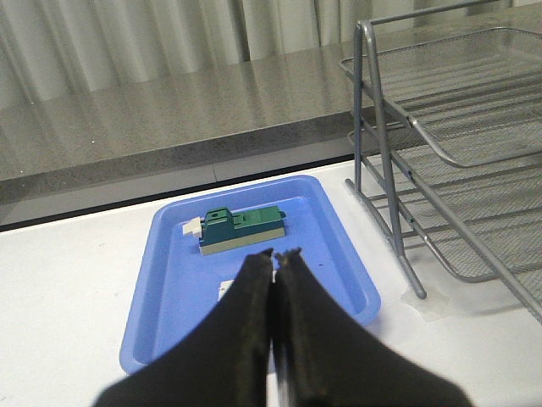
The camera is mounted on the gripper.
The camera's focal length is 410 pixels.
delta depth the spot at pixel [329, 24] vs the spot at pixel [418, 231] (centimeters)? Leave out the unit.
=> 76.5
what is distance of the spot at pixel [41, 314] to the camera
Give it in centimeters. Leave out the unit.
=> 52.7
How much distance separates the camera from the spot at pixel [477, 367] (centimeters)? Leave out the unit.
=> 35.9
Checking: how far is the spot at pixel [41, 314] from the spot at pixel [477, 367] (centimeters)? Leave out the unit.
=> 49.6
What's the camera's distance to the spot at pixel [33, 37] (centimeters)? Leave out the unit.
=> 113.4
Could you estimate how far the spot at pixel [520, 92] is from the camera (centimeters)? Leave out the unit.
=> 47.5
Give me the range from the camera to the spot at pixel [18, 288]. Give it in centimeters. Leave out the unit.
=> 58.4
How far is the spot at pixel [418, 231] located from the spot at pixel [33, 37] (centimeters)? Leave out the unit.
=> 115.6
